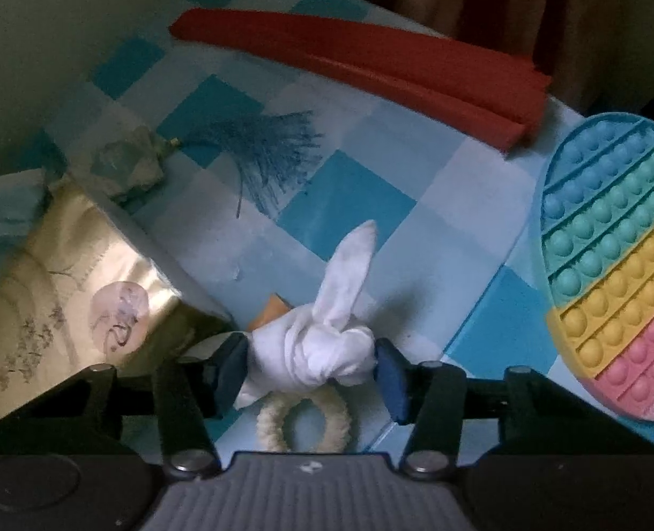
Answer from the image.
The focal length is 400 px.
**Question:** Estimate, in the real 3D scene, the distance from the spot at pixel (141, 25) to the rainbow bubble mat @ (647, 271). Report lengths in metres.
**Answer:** 0.413 metres

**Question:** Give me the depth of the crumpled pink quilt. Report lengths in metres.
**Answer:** not found

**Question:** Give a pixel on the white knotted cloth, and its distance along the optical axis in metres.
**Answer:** (319, 341), 0.135 metres

